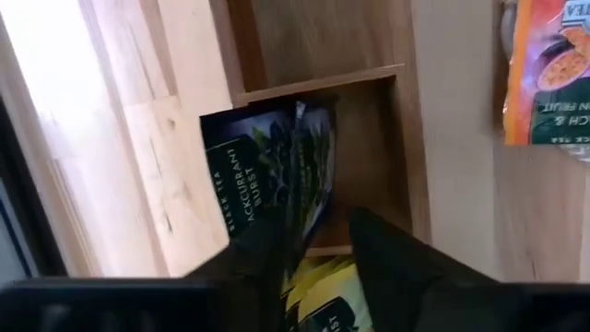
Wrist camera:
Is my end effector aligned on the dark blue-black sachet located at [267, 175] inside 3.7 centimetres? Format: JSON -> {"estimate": true}
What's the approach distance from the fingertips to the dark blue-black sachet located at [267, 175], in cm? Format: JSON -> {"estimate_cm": 1.2}
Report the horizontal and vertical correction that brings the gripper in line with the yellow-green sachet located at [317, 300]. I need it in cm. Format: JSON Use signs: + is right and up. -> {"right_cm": -0.1, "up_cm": -4.1}
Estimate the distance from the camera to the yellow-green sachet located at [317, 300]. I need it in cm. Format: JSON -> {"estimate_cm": 12.8}
